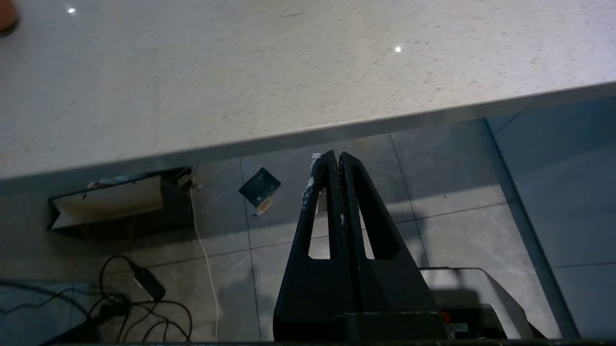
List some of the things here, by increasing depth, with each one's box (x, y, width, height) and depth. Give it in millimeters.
1. black power adapter: [131, 265, 35, 37]; 1036 mm
2. dark green card: [239, 167, 42, 40]; 1187 mm

